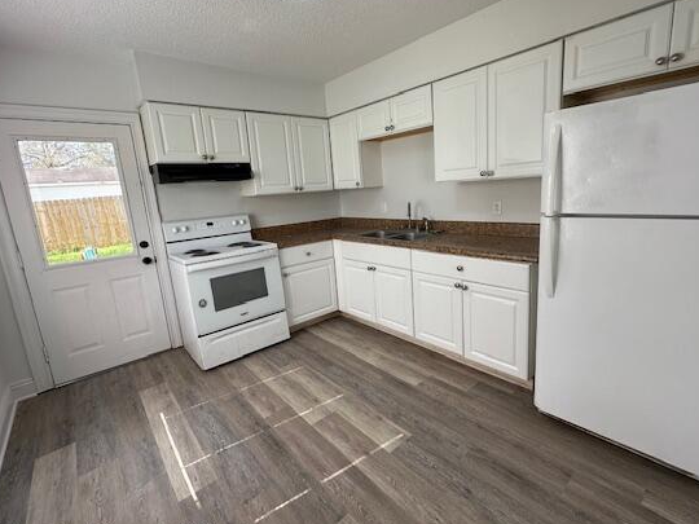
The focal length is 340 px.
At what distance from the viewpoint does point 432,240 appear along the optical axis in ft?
8.72

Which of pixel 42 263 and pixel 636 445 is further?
pixel 42 263

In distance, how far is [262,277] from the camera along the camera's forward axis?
295cm

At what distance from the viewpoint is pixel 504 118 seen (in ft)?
6.93

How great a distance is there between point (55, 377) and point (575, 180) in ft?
12.1

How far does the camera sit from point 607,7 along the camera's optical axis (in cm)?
161

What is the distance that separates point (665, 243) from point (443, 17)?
6.29 feet

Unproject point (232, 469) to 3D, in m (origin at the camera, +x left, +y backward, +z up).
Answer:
(0.59, -1.77, -1.05)

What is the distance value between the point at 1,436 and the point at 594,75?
3954 millimetres

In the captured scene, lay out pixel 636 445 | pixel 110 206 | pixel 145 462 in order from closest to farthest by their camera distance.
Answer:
1. pixel 636 445
2. pixel 145 462
3. pixel 110 206

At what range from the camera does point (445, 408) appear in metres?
2.05

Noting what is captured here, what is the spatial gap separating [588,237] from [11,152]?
361 centimetres

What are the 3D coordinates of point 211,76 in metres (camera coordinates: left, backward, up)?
(1.14, -2.81, 1.55)

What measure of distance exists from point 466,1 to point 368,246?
1874 mm

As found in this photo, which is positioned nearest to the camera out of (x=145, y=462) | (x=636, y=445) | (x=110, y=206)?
(x=636, y=445)

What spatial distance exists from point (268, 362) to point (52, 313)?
1644mm

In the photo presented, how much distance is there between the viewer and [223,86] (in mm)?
2872

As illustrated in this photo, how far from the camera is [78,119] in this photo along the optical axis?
2573 millimetres

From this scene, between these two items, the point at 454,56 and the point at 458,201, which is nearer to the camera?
the point at 454,56

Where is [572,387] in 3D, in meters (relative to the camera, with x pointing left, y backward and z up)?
(-1.14, -1.67, -0.63)

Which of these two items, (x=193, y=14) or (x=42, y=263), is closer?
(x=193, y=14)

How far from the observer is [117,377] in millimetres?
2803

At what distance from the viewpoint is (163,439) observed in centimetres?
204
